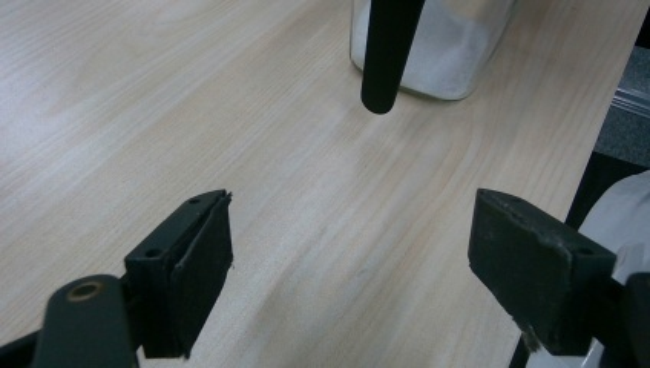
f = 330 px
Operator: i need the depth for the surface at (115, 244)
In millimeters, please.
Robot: 141mm
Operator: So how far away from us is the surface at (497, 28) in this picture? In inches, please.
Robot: 8.1in
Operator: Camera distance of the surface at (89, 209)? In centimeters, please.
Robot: 15.0cm
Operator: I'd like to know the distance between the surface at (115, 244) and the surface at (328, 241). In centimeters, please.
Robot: 9.1cm
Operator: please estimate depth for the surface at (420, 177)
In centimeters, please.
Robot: 15.5cm
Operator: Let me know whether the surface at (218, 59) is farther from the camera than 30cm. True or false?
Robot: false
